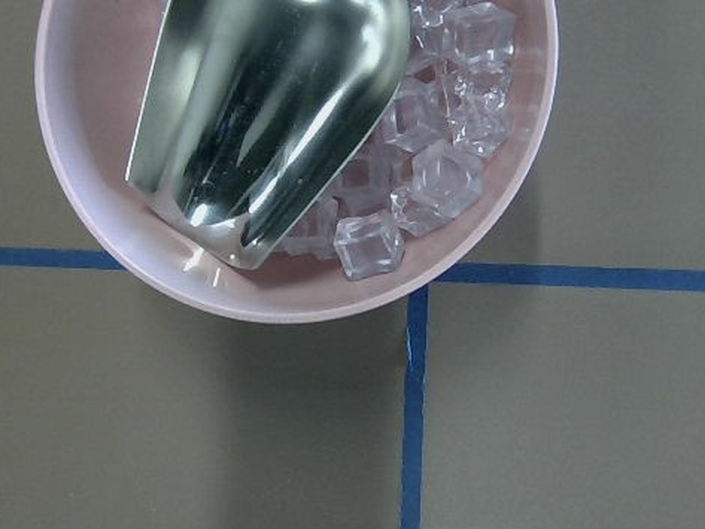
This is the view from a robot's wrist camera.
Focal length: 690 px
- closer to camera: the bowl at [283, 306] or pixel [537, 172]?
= bowl at [283, 306]
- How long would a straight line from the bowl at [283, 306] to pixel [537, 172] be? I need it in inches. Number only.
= 5.8
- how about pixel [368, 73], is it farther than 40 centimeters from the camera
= No.
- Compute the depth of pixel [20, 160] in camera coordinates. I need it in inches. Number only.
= 15.0
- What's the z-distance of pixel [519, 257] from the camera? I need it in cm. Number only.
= 33.5
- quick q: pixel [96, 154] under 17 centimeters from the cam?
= No.
